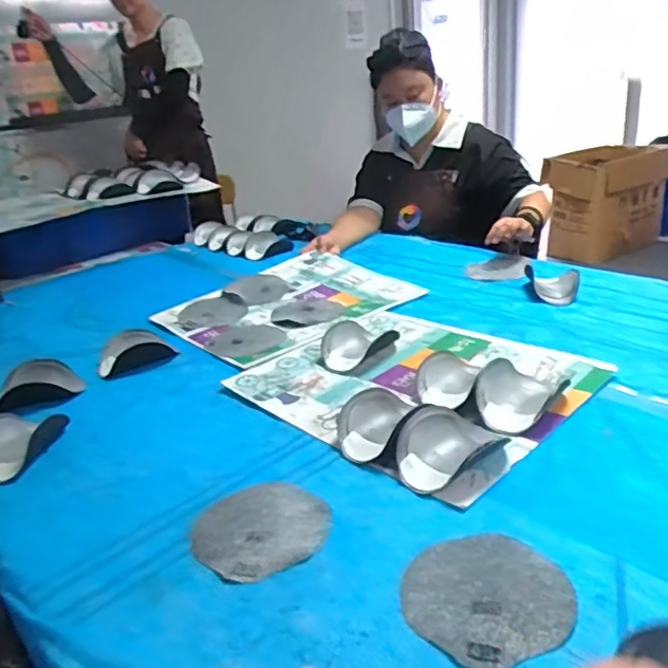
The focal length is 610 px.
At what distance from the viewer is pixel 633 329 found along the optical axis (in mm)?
1029

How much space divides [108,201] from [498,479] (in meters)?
1.617

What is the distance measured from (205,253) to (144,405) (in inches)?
36.50

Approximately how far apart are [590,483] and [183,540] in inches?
17.75

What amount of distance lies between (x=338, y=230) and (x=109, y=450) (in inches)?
39.89

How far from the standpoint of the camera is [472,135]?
5.374 ft

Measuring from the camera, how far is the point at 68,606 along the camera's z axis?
0.605 m

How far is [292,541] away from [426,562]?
0.142m

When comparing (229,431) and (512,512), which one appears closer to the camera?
(512,512)

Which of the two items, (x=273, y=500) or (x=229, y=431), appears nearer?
(x=273, y=500)

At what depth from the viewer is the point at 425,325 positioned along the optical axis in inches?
43.40

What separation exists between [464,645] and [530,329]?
0.667m

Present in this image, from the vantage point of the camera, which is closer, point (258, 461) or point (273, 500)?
point (273, 500)

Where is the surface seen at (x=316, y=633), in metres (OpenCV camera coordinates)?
(-0.015, 0.263, 0.538)

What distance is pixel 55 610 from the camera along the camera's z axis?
602 mm

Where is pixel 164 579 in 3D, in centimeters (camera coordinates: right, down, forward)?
(-17.1, 24.8, 61.8)

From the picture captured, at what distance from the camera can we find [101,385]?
106.9 cm

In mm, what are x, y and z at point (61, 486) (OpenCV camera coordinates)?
(-365, 205, 820)

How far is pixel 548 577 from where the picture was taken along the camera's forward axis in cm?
55.8

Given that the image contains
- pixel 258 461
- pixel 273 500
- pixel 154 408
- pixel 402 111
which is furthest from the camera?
pixel 402 111

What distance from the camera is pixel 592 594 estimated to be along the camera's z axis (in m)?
0.537

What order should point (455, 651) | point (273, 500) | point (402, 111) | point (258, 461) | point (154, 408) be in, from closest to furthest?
point (455, 651) < point (273, 500) < point (258, 461) < point (154, 408) < point (402, 111)

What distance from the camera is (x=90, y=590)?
24.50 inches
